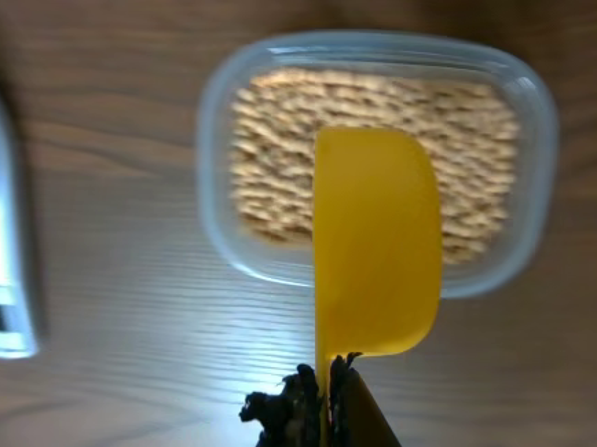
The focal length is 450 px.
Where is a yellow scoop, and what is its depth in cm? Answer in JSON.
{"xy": [377, 201], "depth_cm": 10.2}
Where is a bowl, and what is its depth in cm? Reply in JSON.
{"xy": [389, 54], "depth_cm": 19.9}
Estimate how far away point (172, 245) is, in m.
0.304
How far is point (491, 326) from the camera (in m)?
0.297
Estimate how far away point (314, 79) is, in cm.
21.6
